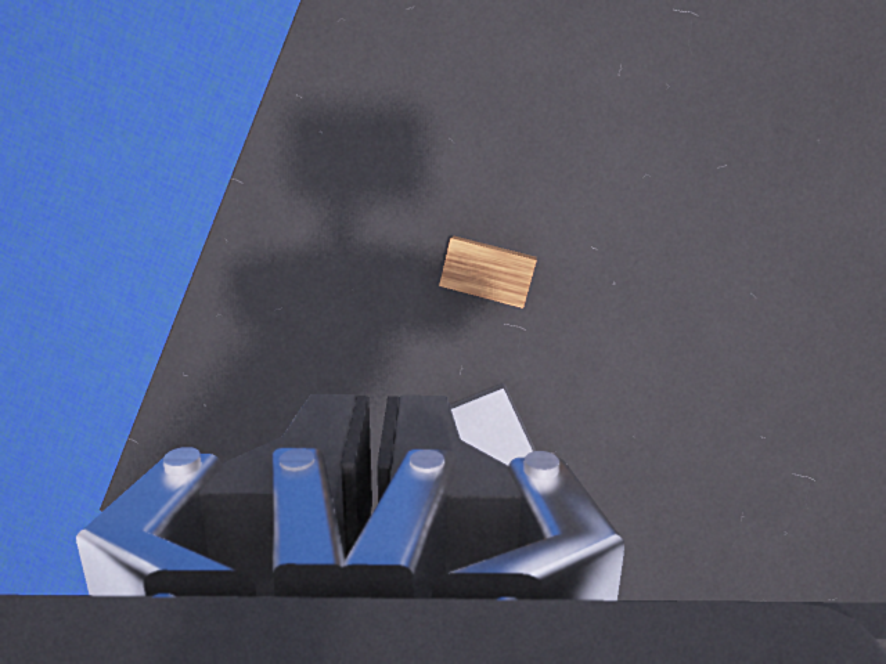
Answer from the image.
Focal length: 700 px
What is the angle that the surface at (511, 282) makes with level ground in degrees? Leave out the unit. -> 0
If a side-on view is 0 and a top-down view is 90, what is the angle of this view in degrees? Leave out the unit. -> 75
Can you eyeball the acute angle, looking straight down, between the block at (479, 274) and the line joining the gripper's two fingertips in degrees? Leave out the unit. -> 13
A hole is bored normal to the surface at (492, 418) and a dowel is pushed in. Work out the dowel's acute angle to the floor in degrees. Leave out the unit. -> 90
